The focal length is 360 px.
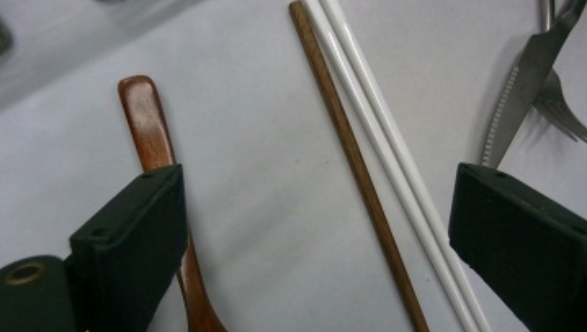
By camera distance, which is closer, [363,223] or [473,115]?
[363,223]

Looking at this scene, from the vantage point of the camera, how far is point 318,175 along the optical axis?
0.547 ft

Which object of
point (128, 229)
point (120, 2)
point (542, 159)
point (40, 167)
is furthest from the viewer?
point (542, 159)

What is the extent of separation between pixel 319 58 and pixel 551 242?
0.445 ft

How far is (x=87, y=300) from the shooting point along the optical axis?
63 mm

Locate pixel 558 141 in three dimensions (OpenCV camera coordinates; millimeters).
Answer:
(146, -14, 195)

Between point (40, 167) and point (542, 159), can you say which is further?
point (542, 159)

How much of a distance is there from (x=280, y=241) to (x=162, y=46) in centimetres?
10.7

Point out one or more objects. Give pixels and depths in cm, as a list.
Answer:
- long brown wooden chopstick [362, 179]: 16.8 cm

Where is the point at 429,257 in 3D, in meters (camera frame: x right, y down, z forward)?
(0.064, 0.043, 0.167)

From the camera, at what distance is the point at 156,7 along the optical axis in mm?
172

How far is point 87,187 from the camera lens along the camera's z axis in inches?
5.83

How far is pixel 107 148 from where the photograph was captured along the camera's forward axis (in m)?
0.153

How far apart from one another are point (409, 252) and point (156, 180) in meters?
0.124

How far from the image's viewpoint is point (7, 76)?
6.00 inches

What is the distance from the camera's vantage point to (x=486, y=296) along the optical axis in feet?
0.549

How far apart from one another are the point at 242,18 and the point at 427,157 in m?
0.117

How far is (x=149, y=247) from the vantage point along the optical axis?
76mm
